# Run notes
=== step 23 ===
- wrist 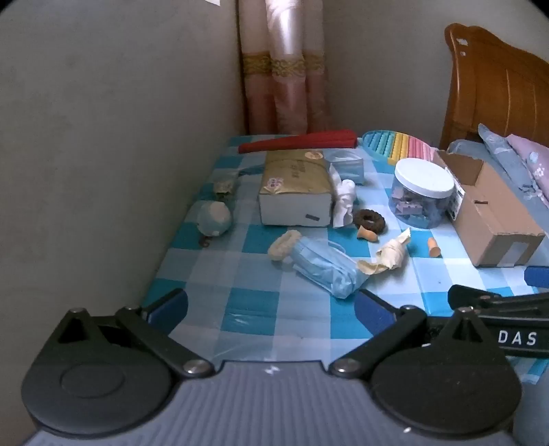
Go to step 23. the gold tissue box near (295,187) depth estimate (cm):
33
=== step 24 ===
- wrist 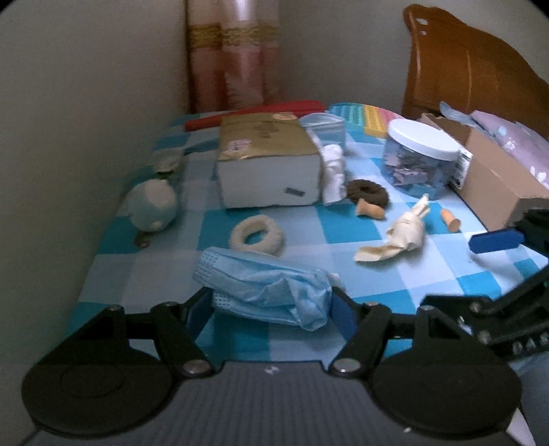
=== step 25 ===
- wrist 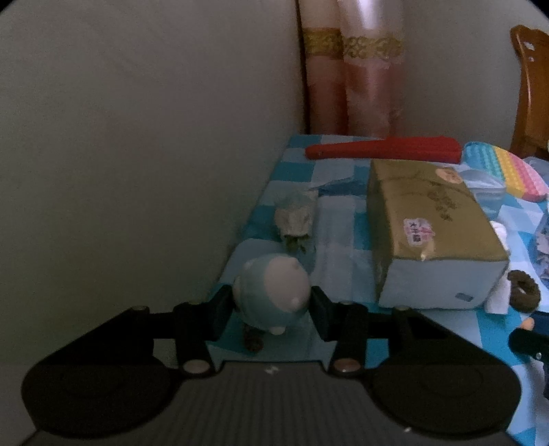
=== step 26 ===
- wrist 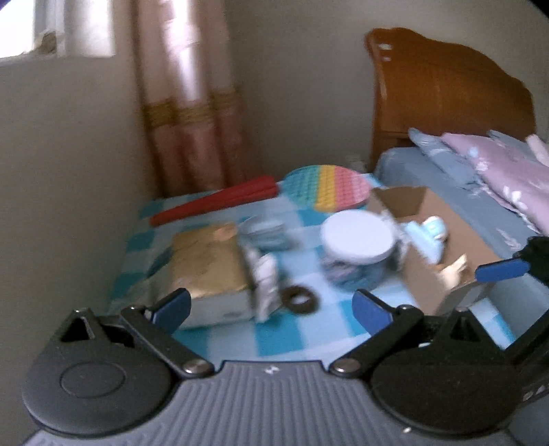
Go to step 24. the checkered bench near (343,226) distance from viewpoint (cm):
24
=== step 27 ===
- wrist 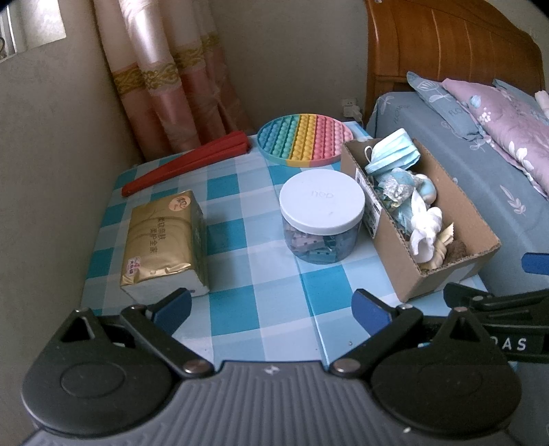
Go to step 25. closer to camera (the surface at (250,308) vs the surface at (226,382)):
surface at (226,382)
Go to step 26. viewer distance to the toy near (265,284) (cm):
32
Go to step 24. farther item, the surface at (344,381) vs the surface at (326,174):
surface at (326,174)
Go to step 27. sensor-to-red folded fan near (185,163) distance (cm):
47
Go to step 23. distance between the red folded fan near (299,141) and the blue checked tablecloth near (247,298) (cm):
42
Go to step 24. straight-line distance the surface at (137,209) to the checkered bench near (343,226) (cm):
19
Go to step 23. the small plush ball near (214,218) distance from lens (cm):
33
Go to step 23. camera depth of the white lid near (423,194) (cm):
31
